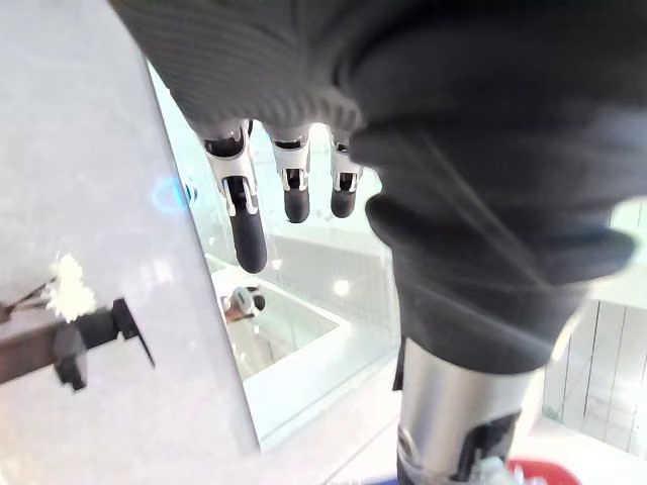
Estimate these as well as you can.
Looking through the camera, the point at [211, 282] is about 50.8 cm away.
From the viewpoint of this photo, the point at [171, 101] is 42.7 cm away.
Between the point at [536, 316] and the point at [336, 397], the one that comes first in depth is the point at [536, 316].
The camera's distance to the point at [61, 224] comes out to 37.1 cm.
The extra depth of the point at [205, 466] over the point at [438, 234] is 47.9 cm.
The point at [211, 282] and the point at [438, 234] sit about 49.6 cm from each other.
